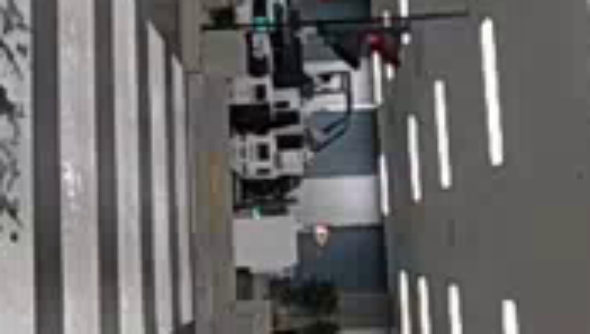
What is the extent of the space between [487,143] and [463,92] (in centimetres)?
97.2

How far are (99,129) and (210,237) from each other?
11.386 feet

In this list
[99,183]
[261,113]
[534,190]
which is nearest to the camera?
[99,183]

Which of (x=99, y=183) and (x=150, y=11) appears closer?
(x=99, y=183)

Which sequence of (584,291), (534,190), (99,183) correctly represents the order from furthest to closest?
(534,190) > (584,291) > (99,183)

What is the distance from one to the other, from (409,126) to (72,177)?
27.219 feet

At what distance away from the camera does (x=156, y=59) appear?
5375 millimetres

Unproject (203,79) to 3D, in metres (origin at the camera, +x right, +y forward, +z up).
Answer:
(-0.955, 7.465, 0.898)

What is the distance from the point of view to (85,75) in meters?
3.516

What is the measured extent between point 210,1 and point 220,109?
147.1 centimetres

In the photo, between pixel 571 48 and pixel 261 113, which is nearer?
pixel 571 48

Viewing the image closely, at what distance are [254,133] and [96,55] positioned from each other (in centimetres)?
576.9

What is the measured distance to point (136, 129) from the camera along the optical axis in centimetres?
457.8

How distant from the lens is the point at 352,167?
1339.6 cm

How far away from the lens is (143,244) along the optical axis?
4557 millimetres

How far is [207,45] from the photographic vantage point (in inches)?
268.52

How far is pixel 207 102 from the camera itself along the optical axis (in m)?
7.508

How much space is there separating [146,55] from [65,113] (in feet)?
6.182

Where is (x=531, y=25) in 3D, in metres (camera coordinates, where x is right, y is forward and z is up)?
(1.634, 5.519, 1.005)

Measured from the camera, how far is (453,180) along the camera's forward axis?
8.424 metres

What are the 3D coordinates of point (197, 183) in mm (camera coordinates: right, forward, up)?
(-952, 6925, -161)

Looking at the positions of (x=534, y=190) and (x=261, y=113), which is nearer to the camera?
(x=534, y=190)

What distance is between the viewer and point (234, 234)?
28.238ft
